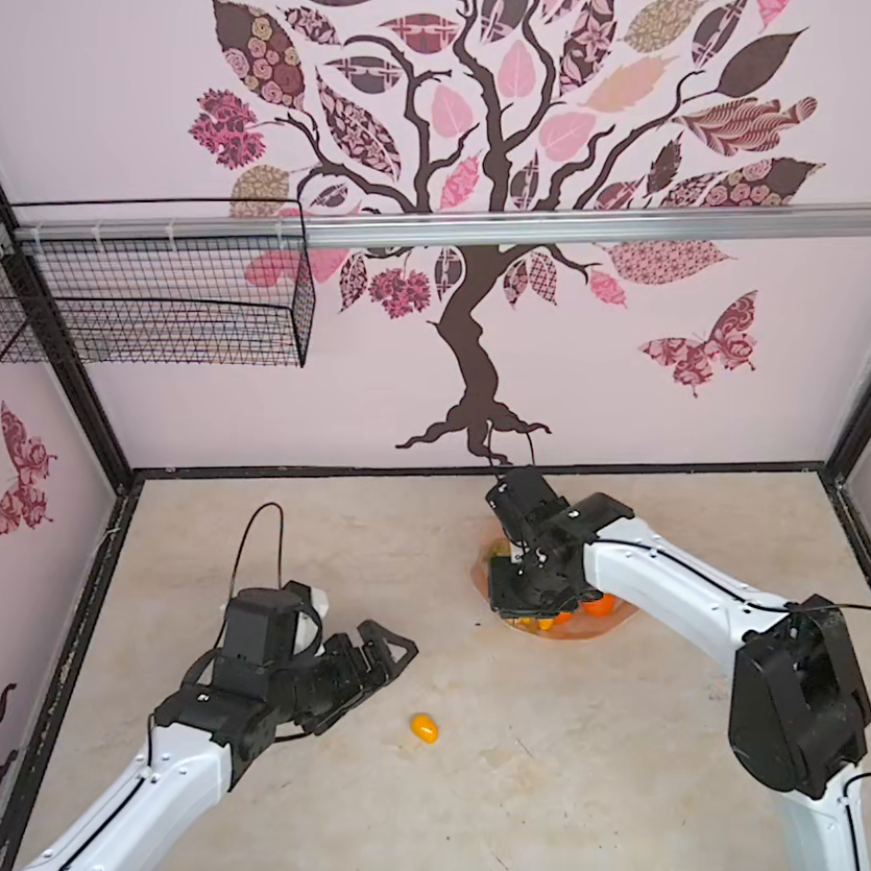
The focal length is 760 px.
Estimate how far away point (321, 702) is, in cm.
72.6
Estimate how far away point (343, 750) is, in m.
0.94
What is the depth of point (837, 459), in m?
1.24
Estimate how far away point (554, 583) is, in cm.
78.8
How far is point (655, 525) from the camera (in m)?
1.17
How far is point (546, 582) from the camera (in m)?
0.79
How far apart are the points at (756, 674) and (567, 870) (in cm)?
43.0
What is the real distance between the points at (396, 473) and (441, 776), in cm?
51.2
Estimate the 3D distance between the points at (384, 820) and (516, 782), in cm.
16.3
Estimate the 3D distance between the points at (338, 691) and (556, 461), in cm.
65.4
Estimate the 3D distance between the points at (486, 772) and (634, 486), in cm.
53.9
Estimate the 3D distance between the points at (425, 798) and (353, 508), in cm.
48.3
